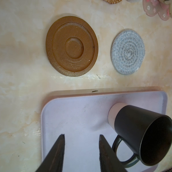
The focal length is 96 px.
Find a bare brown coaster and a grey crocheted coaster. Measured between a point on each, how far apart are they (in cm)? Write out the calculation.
Bare brown coaster: pixel (72, 46), depth ≈ 19.8 cm
Grey crocheted coaster: pixel (127, 51), depth ≈ 24.5 cm
Offset in the image plane ≈ 13.8 cm
Depth offset = 24.5 − 19.8 = 4.7 cm
Straight-line distance = √(offset in the image plane² + depth offset²) = √(13.8² + 4.7²) = 14.6 cm
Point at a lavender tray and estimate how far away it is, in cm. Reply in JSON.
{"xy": [72, 113], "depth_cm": 21.8}
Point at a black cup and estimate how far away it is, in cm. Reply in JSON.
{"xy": [139, 130], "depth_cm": 16.3}
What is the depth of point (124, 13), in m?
0.236
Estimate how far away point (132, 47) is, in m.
0.249
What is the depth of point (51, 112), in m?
0.202
